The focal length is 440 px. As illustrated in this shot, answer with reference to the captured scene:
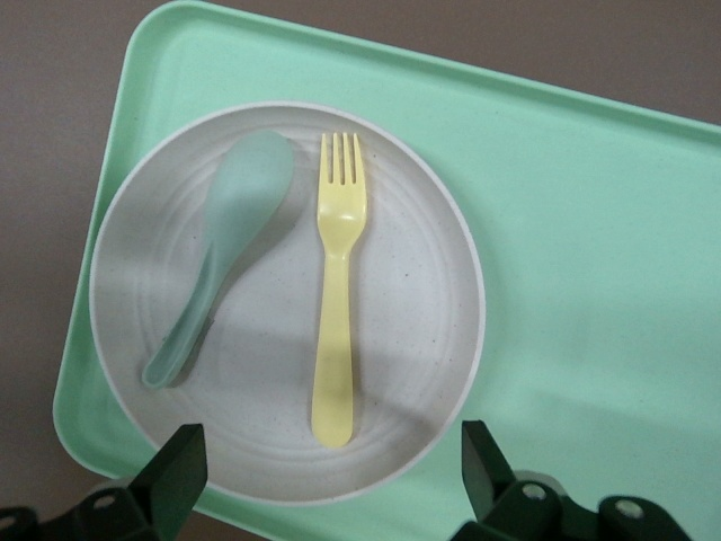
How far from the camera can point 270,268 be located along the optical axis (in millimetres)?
234

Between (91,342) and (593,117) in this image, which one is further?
(91,342)

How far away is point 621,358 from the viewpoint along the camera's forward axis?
21.6 cm

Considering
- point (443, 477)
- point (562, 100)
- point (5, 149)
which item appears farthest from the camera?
point (5, 149)

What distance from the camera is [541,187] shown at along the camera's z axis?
0.706 ft

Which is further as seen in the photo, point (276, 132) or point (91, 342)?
point (91, 342)

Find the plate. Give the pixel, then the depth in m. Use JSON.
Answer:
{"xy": [417, 338], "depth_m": 0.228}

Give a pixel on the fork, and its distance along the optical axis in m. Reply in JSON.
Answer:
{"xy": [337, 304], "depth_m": 0.224}

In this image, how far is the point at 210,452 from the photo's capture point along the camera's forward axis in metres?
0.238

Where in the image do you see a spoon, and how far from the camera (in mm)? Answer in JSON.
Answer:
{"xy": [220, 254], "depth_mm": 219}

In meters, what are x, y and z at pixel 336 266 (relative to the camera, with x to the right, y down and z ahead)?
(-0.014, -0.003, 0.222)

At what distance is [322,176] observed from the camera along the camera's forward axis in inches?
8.55

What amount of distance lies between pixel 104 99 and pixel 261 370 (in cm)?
17.7

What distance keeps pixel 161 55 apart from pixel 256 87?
5.7 centimetres

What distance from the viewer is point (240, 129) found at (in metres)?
0.213

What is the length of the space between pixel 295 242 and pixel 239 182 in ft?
0.140

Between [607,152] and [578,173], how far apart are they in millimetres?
16

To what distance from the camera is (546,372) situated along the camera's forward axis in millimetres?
222

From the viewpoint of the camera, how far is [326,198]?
0.218 m

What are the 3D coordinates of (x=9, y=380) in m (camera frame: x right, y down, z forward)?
(-0.220, 0.067, 0.269)
